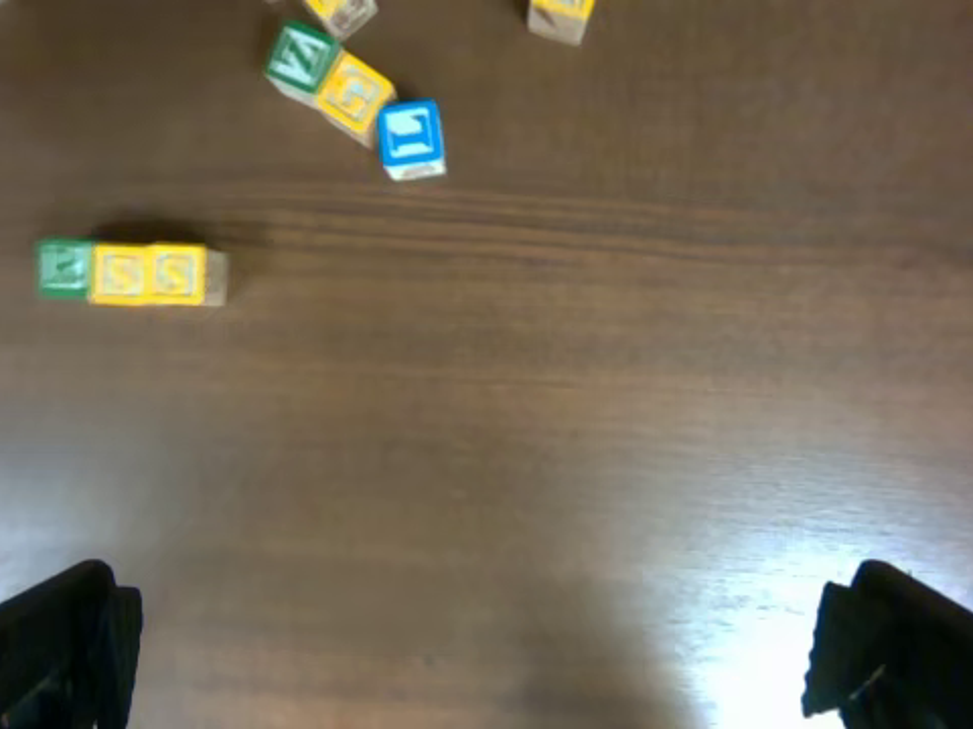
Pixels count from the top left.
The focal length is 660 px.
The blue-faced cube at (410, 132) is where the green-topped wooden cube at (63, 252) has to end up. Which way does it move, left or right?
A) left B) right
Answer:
B
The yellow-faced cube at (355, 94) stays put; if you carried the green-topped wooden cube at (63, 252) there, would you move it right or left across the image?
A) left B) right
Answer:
B
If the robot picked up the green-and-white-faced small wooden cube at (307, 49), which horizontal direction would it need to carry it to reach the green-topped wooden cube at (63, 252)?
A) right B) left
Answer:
B
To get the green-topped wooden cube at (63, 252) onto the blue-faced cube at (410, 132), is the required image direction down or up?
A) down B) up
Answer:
B
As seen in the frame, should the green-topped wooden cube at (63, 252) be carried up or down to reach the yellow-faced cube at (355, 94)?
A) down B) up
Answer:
B
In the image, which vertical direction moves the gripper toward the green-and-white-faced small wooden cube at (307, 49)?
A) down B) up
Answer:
B
